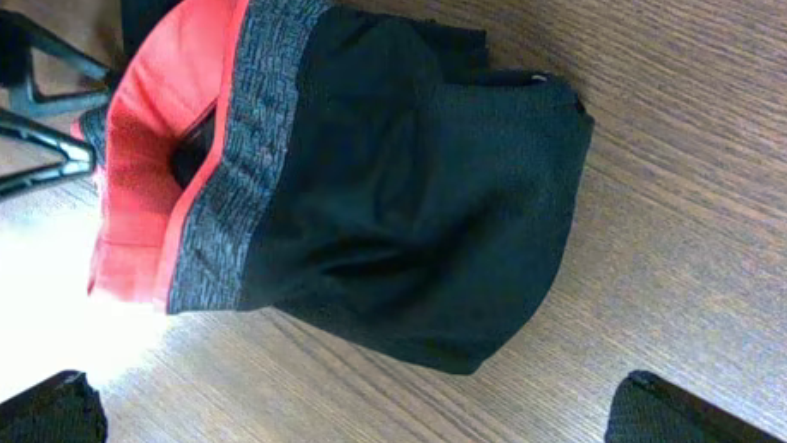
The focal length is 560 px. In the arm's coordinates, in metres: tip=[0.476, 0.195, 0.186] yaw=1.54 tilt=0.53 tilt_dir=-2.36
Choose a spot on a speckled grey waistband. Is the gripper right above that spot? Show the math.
Speckled grey waistband: pixel (287, 7)
Where the gripper would land: (496, 258)
Error right in the image: about -0.090 m
Error up in the image: about 0.108 m
Image right, in the arm's axes = (cos(yaw), sin(yaw)) = (cos(1.54), sin(1.54)) = (0.031, 1.000)
Image up, in the arm's axes = (-sin(yaw), cos(yaw)) = (-1.000, 0.031)
Move = error right * image right + error up * image up = -0.090 * (0.031, 1.000) + 0.108 * (-1.000, 0.031) = (-0.111, -0.087) m
New position = tip + move = (0.476, 0.195) + (-0.111, -0.087) = (0.365, 0.108) m
Length of the move = sqrt((-0.111)^2 + (-0.087)^2) = 0.141 m
Lined up (within 0.02 m)? 0.141 >= 0.02, so no
